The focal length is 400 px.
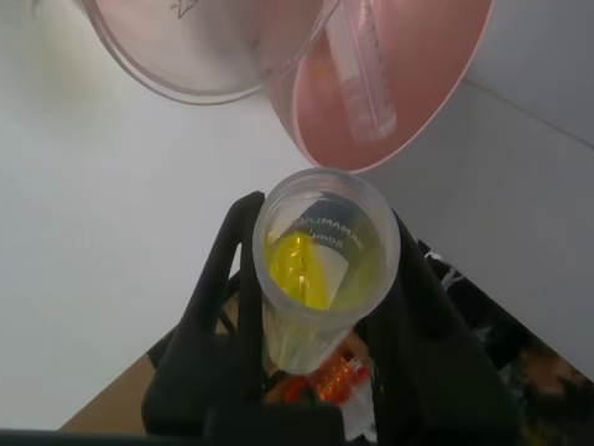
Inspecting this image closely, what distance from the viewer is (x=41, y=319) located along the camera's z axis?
27.5 centimetres

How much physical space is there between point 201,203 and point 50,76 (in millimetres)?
138

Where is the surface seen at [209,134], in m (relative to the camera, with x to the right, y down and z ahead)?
(-0.058, -0.059, 0.265)

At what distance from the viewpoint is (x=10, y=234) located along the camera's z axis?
0.722 feet

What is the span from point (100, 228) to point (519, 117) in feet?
1.270

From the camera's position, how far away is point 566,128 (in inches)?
14.44

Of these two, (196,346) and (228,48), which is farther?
(228,48)

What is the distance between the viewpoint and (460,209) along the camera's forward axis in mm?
591

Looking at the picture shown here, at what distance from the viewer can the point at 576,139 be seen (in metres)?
0.366

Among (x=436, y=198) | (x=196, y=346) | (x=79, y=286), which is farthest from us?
(x=436, y=198)

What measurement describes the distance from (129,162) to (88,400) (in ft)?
0.881

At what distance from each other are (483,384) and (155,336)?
358 mm

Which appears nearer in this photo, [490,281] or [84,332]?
[84,332]

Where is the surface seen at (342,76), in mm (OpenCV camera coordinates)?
(29, -96, 267)

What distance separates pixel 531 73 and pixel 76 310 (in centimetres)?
41.7

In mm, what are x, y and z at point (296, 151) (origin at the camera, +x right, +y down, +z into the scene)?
(-1, -59, 332)

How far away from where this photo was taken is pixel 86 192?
23.3 cm

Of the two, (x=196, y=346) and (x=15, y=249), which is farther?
(x=15, y=249)

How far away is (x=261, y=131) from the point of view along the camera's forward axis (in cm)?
29.3

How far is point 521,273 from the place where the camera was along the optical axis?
0.569 metres

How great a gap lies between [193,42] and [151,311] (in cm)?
23.2

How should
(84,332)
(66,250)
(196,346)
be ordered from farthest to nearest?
1. (84,332)
2. (66,250)
3. (196,346)

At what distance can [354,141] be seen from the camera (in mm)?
274
